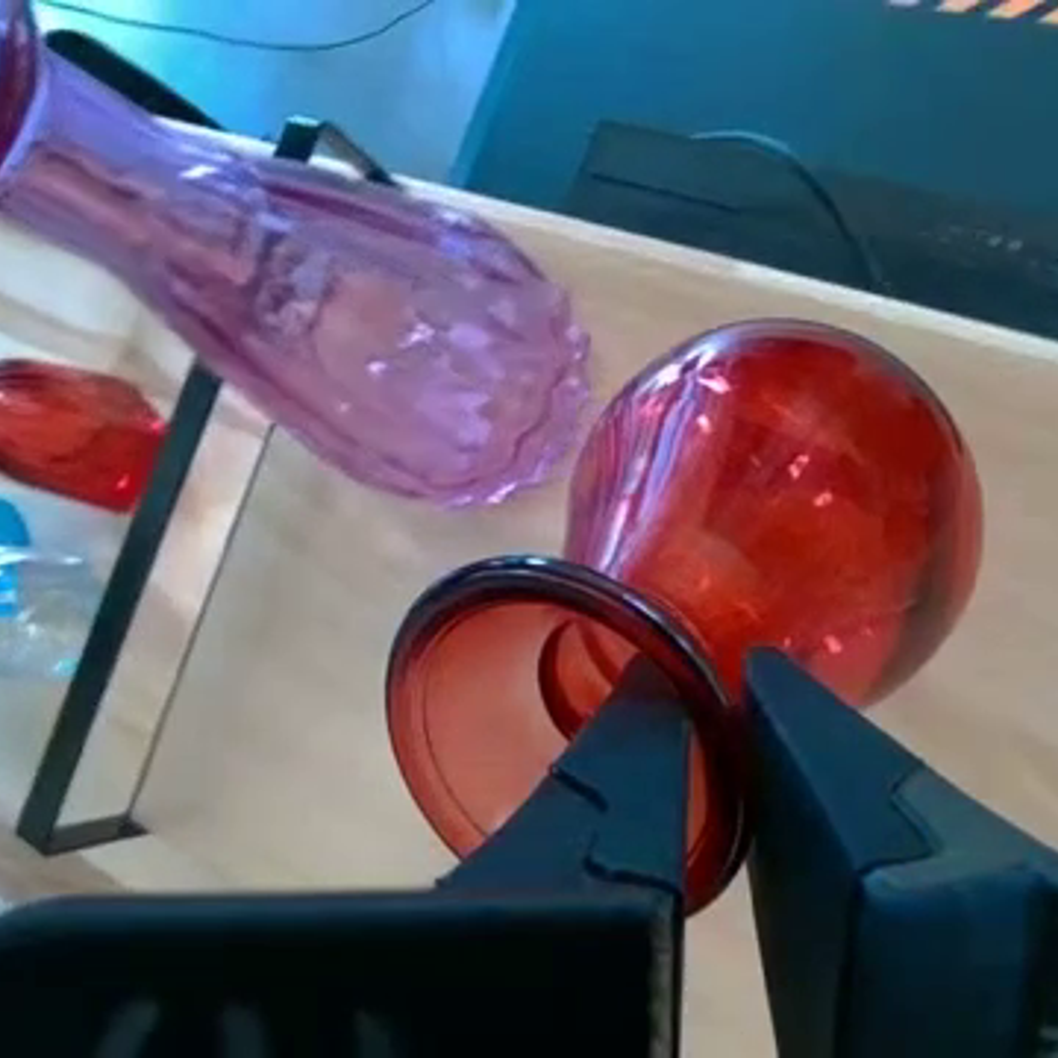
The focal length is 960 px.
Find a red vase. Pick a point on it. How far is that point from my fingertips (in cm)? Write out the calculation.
Where the fingertips would meet: pixel (712, 691), depth ≈ 10.9 cm
Red vase: pixel (60, 424), depth ≈ 43.4 cm
Ahead = object depth - fingertip depth = 43.4 - 10.9 = 32.5 cm
Right of the fingertips ≈ -26.7 cm
Down from the fingertips ≈ -6.6 cm
Straight-line distance = sqrt(ahead^2 + right^2 + down^2) = sqrt(32.5^2 + (-26.7)^2 + (-6.6)^2) = 42.6 cm
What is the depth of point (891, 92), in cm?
123.3
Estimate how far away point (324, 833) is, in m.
0.252
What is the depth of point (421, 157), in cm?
152.2
